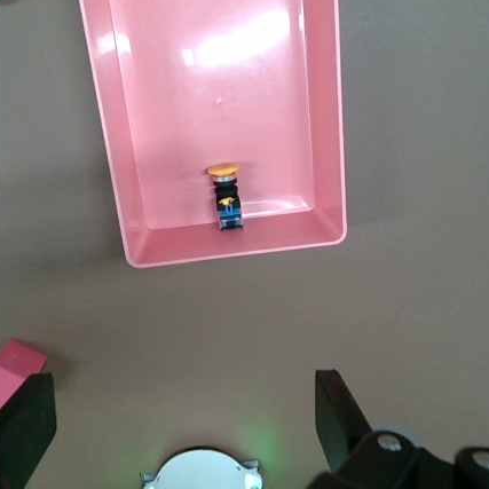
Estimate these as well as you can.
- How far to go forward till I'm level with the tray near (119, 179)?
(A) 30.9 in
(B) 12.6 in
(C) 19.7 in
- B
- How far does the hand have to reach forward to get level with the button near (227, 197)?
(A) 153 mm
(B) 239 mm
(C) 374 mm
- C
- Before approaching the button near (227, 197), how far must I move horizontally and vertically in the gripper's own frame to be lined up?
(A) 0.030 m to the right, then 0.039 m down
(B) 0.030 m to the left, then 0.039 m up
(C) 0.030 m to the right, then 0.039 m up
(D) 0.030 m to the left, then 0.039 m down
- C
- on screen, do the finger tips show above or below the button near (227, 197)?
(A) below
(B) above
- A
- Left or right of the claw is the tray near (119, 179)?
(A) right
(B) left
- B
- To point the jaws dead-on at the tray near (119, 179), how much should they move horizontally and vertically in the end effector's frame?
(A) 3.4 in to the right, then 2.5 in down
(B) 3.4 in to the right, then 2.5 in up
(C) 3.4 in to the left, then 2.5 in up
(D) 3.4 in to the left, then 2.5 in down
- C
